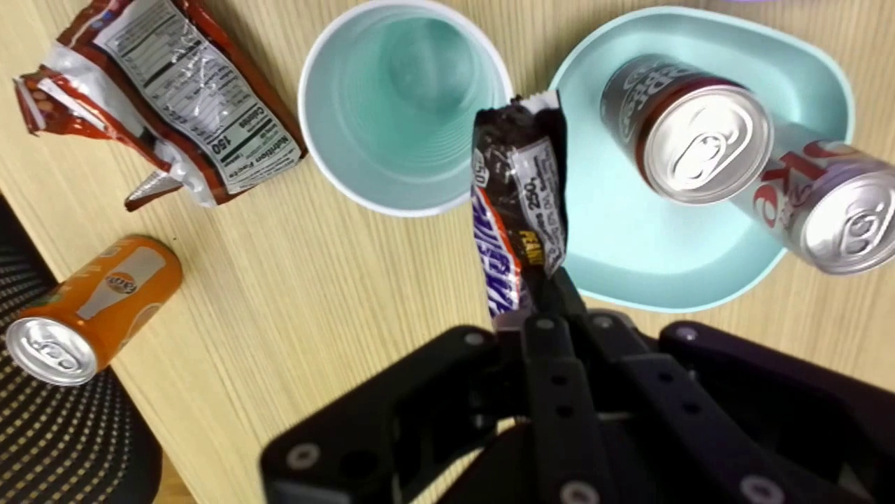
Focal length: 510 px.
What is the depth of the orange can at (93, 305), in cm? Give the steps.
Actual span ~ 5.6 cm
Edge pixels: (71, 276), (123, 345)
Apparent span = sqrt((123 - 71)**2 + (345 - 276)**2) = 86 px
Depth = focal length * actual span / apparent span = 510 * 5.6 / 86 = 33.2 cm
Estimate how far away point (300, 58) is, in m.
0.32
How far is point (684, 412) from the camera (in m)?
0.09
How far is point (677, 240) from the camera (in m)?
0.37
